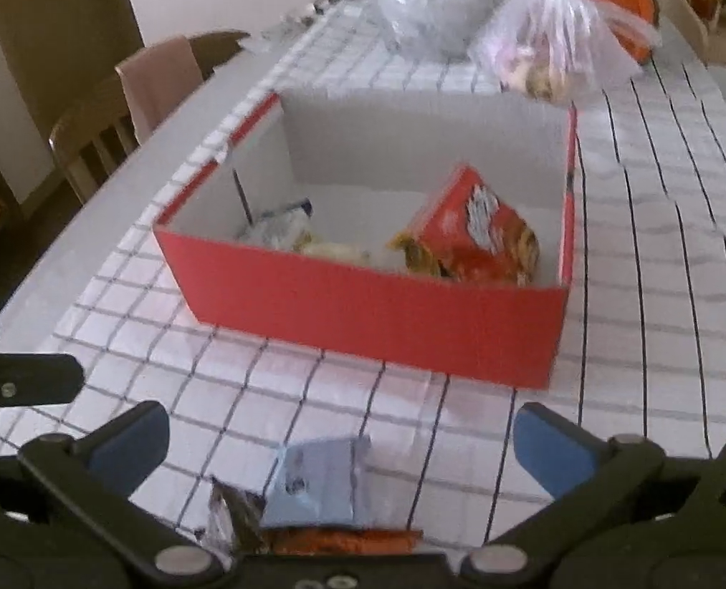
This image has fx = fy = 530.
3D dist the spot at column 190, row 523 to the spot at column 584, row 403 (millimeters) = 272
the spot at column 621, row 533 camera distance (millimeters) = 58
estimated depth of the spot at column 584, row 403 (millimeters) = 337
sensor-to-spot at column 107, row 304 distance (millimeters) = 462
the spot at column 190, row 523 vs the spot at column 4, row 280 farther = spot at column 4, row 280
